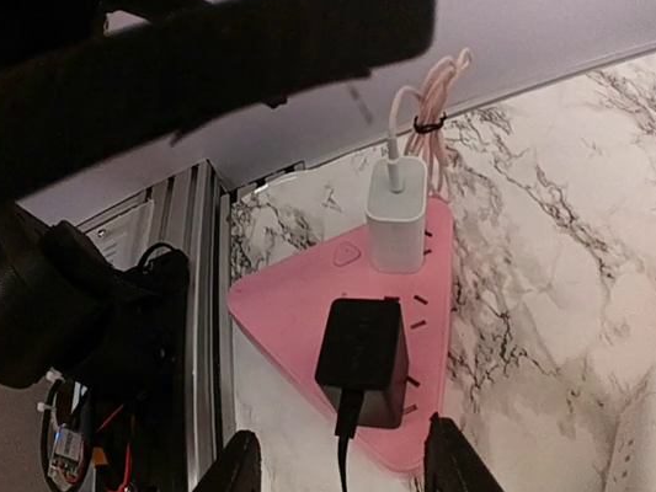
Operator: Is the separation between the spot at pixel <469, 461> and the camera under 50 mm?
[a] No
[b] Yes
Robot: a
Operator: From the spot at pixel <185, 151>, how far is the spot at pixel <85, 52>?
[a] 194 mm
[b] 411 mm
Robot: b
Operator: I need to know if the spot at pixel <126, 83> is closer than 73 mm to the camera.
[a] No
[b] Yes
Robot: b
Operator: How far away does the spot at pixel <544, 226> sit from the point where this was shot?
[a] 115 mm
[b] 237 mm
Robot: b
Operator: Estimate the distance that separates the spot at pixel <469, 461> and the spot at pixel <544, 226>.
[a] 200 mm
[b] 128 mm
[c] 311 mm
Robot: a
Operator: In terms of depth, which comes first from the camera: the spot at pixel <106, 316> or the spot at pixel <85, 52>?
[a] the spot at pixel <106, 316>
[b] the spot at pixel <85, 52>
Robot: b
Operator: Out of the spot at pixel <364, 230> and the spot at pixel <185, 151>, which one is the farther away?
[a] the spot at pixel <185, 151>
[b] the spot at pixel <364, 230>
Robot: a
